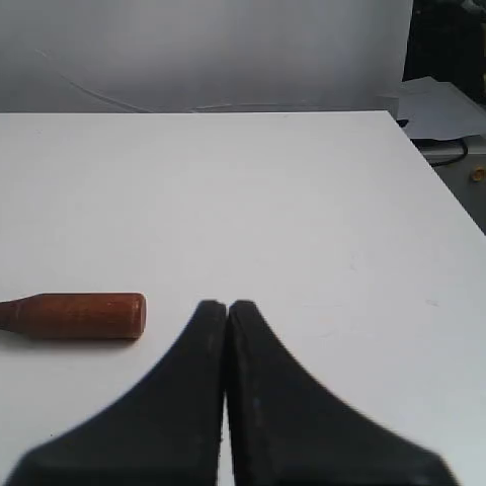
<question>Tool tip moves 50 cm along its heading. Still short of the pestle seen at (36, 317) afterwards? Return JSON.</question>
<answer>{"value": false}</answer>
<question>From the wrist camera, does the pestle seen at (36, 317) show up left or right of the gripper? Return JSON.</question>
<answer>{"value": "left"}</answer>
